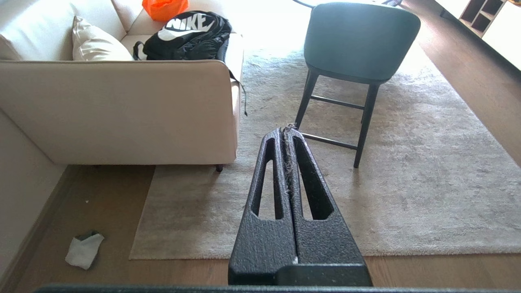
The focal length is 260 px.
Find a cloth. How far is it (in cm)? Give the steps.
Position in the image: (84, 249)
Edge pixels: (71, 242), (97, 254)
Size in the image = sqrt((97 - 71)^2 + (254 - 242)^2) = 29 px
Actual size: about 11.5 cm
Depth = focal length * actual size / size in the image = 260 * 11.5 / 29 = 103.1 cm
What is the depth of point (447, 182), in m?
1.354
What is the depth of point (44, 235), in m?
1.147
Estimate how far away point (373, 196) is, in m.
1.290
